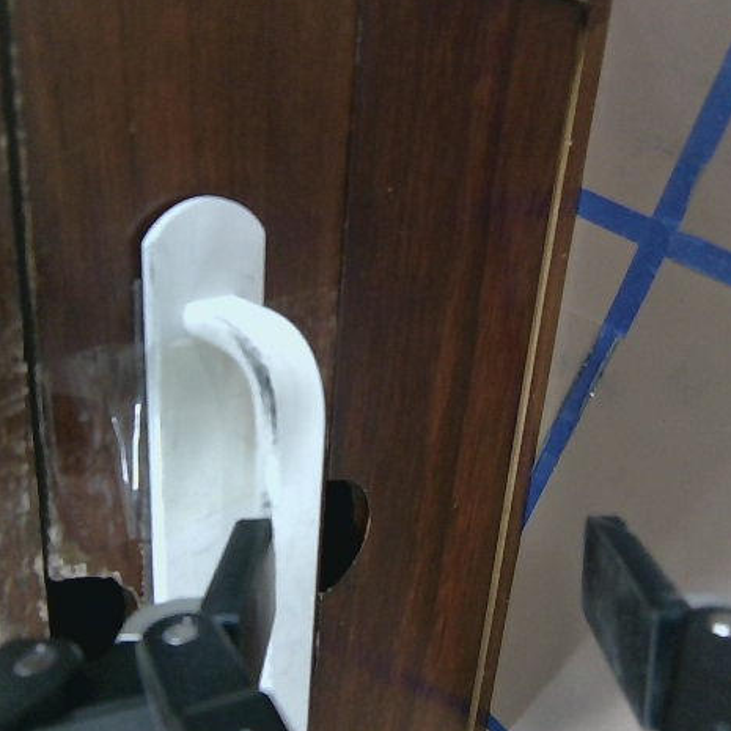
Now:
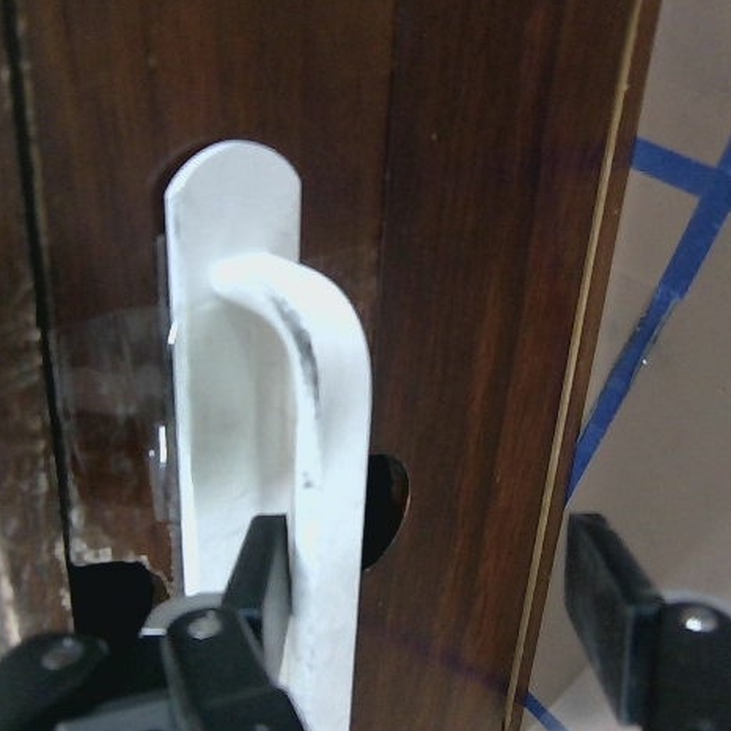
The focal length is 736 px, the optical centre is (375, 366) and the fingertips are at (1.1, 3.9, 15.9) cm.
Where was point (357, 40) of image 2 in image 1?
[317, 107]
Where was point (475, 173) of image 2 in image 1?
[429, 222]
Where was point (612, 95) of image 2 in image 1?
[557, 150]
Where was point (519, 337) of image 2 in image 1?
[473, 370]
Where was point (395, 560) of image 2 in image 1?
[356, 581]
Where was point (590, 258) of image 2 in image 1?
[540, 297]
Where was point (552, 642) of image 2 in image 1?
[510, 665]
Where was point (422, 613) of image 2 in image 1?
[382, 634]
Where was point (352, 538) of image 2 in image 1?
[308, 554]
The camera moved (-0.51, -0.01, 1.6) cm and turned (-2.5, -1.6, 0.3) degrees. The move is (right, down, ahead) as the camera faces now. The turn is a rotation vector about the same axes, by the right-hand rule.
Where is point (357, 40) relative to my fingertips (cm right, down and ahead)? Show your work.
Match in image 1: (317, 107)
Lens distortion: small
With the camera's turn undone = (317, 107) rotated by (2.5, 1.6, -0.3) degrees = (335, 71)
Shift in y = 71 - 40 = 31 px
Pixels from centre = 71 - 366 = -295 px
Depth = (focal length × move down - pixels from centre × move ahead) / shift = (736 × (-0.01) - (-295) × 1.6) / 31 = (-7.36 - (-472)) / 31 = 464.64 / 31 = 15.0 cm
Right of the camera = (x - centre x) × depth / focal length = (357 - 375) × 15.0 / 736 = -0.4 cm
Down from the camera = (y - centre y) × depth / focal length = (40 - 366) × 15.0 / 736 = -6.6 cm
From the fingertips = (right, down, depth) - fingertips = (-0.4, -6.6, 15.0) - (1.1, 3.9, 15.9) = (-1.5, -10.5, -0.9) cm
Between the fingers? no
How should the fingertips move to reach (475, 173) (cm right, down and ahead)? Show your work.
Match in image 1: (429, 222)
Lens distortion: small
With the camera's turn undone = (429, 222) rotated by (2.5, 1.6, -0.3) degrees = (449, 188)
Shift in x = 449 - 475 = -26 px
Pixels from centre = 449 - 375 = 74 px
Depth = (focal length × move right - pixels from centre × move ahead) / shift = (736 × (-0.51) - 74 × 1.6) / (-26) = (-375.36 - 118.4) / (-26) = -493.76 / (-26) = 19.0 cm
Right of the camera = (x - centre x) × depth / focal length = (475 - 375) × 19.0 / 736 = 2.6 cm
Down from the camera = (y - centre y) × depth / focal length = (173 - 366) × 19.0 / 736 = -5.0 cm
From the fingertips = (right, down, depth) - fingertips = (2.6, -5.0, 19.0) - (1.1, 3.9, 15.9) = (1.5, -8.9, 3.1) cm
Between the fingers? no
